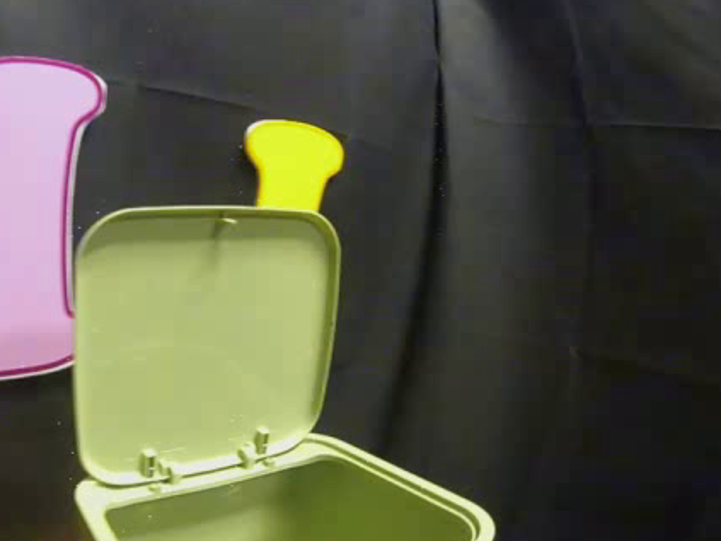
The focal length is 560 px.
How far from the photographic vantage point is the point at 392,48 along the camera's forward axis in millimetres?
764

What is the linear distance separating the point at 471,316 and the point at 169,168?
559 mm

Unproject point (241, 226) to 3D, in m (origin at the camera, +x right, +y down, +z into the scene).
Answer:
(-0.078, -0.034, 0.358)

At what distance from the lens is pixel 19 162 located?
0.35 meters

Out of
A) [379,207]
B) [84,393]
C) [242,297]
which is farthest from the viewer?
[379,207]

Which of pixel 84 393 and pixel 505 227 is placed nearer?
pixel 84 393

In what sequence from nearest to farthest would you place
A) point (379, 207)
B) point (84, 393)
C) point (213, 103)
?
point (84, 393) → point (213, 103) → point (379, 207)

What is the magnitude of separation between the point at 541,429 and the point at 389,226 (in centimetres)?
43.1

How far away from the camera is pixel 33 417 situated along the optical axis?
0.40 metres

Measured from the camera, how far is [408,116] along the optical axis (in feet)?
2.62

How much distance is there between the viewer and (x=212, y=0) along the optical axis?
0.49 meters

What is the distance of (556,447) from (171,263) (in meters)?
0.73

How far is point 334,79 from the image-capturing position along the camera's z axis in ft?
2.15

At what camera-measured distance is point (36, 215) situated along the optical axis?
36.8 cm

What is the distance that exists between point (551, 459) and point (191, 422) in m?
0.68

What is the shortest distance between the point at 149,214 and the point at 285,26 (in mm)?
398

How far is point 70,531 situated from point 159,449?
10.05 inches

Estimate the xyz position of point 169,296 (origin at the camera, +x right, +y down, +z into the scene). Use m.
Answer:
(-0.117, 0.017, 0.321)

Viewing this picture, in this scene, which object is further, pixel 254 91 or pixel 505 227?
pixel 505 227

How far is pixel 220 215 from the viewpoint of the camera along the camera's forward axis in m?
0.34

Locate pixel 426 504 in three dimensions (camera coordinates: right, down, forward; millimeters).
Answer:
(53, 159, 318)

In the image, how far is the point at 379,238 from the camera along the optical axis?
2.511 ft

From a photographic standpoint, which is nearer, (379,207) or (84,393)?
(84,393)
